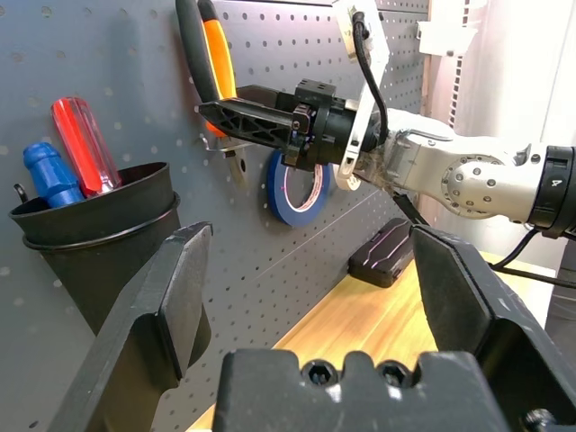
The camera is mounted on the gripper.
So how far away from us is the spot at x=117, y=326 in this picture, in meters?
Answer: approximately 0.08 m
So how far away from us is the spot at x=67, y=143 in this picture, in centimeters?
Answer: approximately 22 cm
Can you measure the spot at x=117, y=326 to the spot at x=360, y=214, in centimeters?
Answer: approximately 57 cm
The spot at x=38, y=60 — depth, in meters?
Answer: approximately 0.22 m
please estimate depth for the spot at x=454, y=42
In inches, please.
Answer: approximately 26 in
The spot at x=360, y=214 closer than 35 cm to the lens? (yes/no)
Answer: no
